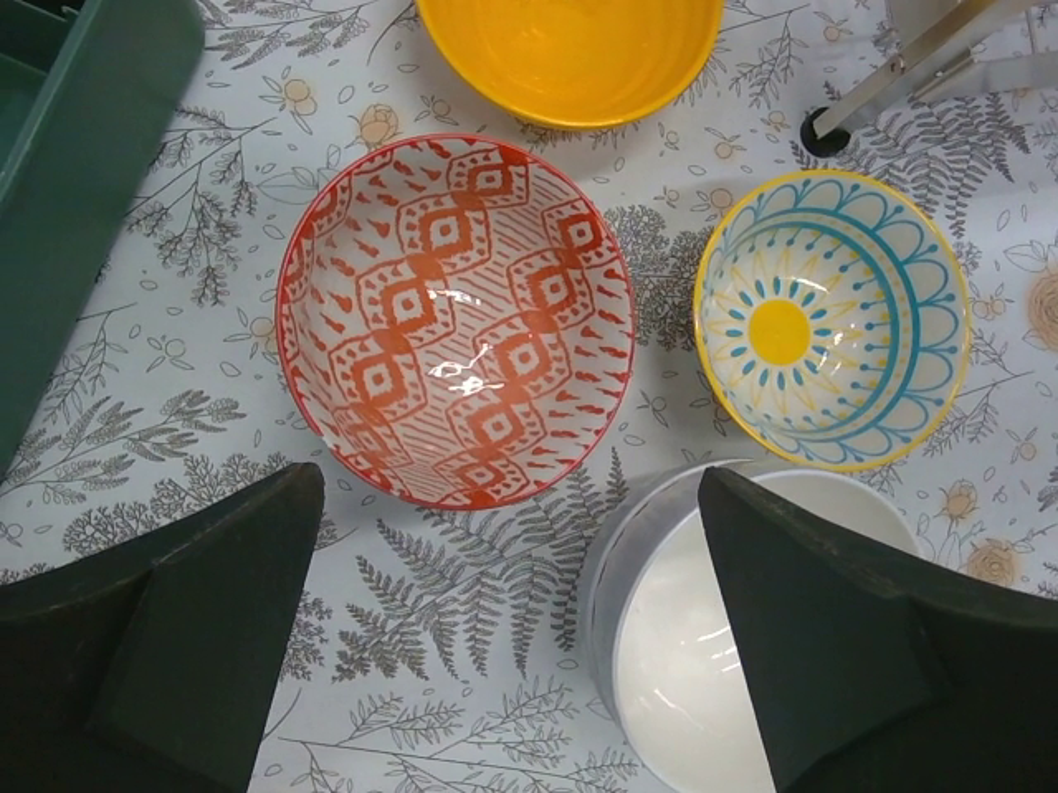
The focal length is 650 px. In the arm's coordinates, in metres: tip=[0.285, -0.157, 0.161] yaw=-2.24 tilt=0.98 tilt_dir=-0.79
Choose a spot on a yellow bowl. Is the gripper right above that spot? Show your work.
Yellow bowl: at (571, 65)
Going straight down, the gripper lands at: (477, 475)
Offset right in the image ≈ 0.046 m
Offset up in the image ≈ 0.183 m
Image right, in the arm's axes = (cos(yaw), sin(yaw)) = (cos(-2.24), sin(-2.24)) = (-0.620, -0.784)
Image up, in the arm's axes = (-sin(yaw), cos(yaw)) = (0.784, -0.620)
Move = offset right · image right + offset up · image up = 0.046 · (-0.620, -0.784) + 0.183 · (0.784, -0.620) = (0.115, -0.150) m
Goal = tip + move = (0.285, -0.157) + (0.115, -0.150) = (0.400, -0.307) m
Distance to move = √(0.115² + (-0.150)²) = 0.189 m
Lined up (within 0.02 m)? 0.189 ≥ 0.02, so no
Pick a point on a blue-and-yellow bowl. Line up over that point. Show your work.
Blue-and-yellow bowl: at (832, 318)
Going straight down, the gripper lands at: (477, 475)
Offset right in the image ≈ 0.173 m
Offset up in the image ≈ 0.073 m
Image right, in the arm's axes = (cos(yaw), sin(yaw)) = (cos(-2.24), sin(-2.24)) = (-0.620, -0.784)
Image up, in the arm's axes = (-sin(yaw), cos(yaw)) = (0.784, -0.620)
Move = offset right · image right + offset up · image up = 0.173 · (-0.620, -0.784) + 0.073 · (0.784, -0.620) = (-0.050, -0.181) m
Goal = tip + move = (0.285, -0.157) + (-0.050, -0.181) = (0.235, -0.338) m
Distance to move = √((-0.050)² + (-0.181)²) = 0.188 m
Lined up already (within 0.02 m)? 0.188 ≥ 0.02, so no
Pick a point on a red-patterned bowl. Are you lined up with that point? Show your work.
Red-patterned bowl: at (453, 306)
Going straight down, the gripper lands at: (477, 475)
Offset right in the image ≈ -0.007 m
Offset up in the image ≈ 0.063 m
Image right, in the arm's axes = (cos(yaw), sin(yaw)) = (cos(-2.24), sin(-2.24)) = (-0.620, -0.784)
Image up, in the arm's axes = (-sin(yaw), cos(yaw)) = (0.784, -0.620)
Move = offset right · image right + offset up · image up = -0.007 · (-0.620, -0.784) + 0.063 · (0.784, -0.620) = (0.054, -0.034) m
Goal = tip + move = (0.285, -0.157) + (0.054, -0.034) = (0.339, -0.191) m
Distance to move = √(0.054² + (-0.034)²) = 0.064 m
Lined up (within 0.02 m)? 0.064 ≥ 0.02, so no
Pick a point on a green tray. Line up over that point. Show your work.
Green tray: at (96, 73)
Going straight down, the gripper lands at: (477, 475)
Offset right in the image ≈ -0.126 m
Offset up in the image ≈ 0.131 m
Image right, in the arm's axes = (cos(yaw), sin(yaw)) = (cos(-2.24), sin(-2.24)) = (-0.620, -0.784)
Image up, in the arm's axes = (-sin(yaw), cos(yaw)) = (0.784, -0.620)
Move = offset right · image right + offset up · image up = -0.126 · (-0.620, -0.784) + 0.131 · (0.784, -0.620) = (0.181, 0.018) m
Goal = tip + move = (0.285, -0.157) + (0.181, 0.018) = (0.466, -0.139) m
Distance to move = √(0.181² + 0.018²) = 0.182 m
Lined up already (within 0.02 m)? 0.182 ≥ 0.02, so no
